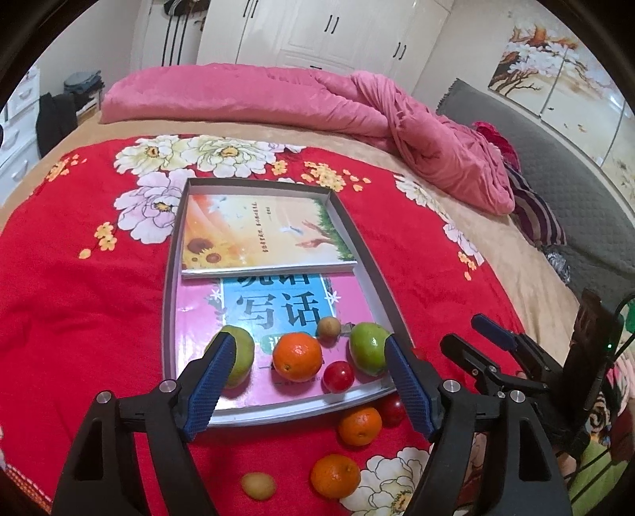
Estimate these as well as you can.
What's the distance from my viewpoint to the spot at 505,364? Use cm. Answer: 27.3 centimeters
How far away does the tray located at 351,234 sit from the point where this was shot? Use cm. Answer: 33.1 centimeters
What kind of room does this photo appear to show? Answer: A bedroom
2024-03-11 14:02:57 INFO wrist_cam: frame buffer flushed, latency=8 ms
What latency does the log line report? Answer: 8 ms
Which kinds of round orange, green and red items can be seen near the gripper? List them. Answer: Oranges, green fruits, small red fruits
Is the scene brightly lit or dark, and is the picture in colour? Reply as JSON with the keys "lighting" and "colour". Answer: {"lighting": "bright", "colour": true}
